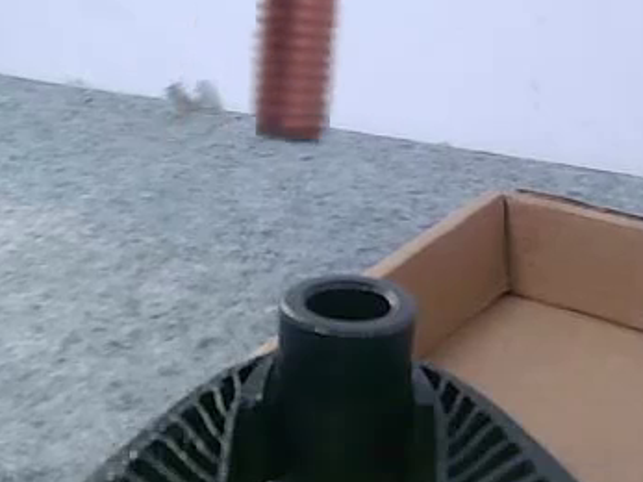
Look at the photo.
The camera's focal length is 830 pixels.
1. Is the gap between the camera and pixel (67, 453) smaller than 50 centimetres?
yes
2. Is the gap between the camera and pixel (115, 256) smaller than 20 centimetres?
no
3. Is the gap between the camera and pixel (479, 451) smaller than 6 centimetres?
no
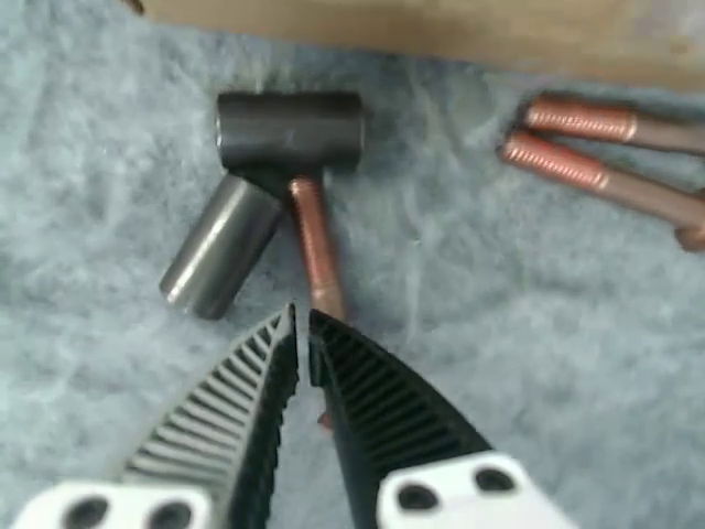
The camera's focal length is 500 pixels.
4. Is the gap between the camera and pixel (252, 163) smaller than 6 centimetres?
no
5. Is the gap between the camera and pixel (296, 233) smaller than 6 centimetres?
no
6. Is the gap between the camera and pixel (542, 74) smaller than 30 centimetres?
yes
